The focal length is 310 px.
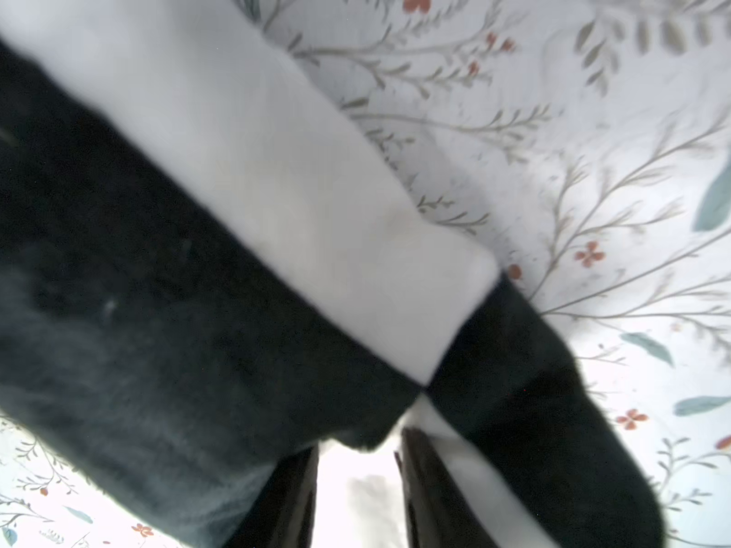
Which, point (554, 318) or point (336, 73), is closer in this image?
point (336, 73)

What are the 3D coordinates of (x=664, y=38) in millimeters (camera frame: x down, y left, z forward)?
(-81, -110, 111)

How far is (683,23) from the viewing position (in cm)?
10.9

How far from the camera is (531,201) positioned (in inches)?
5.40

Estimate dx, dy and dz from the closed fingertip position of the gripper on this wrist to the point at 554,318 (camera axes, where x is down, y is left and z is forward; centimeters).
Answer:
(-2.8, -9.6, 6.2)

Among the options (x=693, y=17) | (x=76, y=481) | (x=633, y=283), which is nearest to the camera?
(x=693, y=17)

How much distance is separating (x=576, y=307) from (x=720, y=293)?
63mm

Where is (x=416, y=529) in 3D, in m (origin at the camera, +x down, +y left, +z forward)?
(0.063, -0.014, 0.082)

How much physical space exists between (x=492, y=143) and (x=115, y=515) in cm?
38.2

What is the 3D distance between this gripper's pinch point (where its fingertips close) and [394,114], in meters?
0.118

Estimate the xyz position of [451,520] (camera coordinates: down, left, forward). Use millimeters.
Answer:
(45, -17, 61)

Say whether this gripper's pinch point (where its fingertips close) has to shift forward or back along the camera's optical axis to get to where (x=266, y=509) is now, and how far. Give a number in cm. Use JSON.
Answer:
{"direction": "back", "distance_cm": 3.2}

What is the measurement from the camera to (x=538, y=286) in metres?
0.152

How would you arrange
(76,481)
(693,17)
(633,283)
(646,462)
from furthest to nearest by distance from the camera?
(76,481) > (646,462) > (633,283) > (693,17)

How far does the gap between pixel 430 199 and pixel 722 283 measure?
14.2 cm

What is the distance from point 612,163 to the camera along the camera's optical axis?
5.04 inches

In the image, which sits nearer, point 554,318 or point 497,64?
point 497,64

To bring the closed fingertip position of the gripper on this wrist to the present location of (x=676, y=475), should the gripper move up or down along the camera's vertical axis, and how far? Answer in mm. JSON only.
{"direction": "down", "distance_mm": 66}

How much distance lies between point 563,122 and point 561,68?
1.9 centimetres

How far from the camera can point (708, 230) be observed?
135 mm

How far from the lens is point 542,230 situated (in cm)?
14.1

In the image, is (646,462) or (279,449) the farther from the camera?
(646,462)

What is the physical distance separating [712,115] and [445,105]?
0.103 metres

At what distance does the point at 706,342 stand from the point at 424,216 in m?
0.156

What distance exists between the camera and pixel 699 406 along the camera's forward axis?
170mm

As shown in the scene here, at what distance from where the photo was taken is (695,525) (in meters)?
0.205

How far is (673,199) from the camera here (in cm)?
13.1
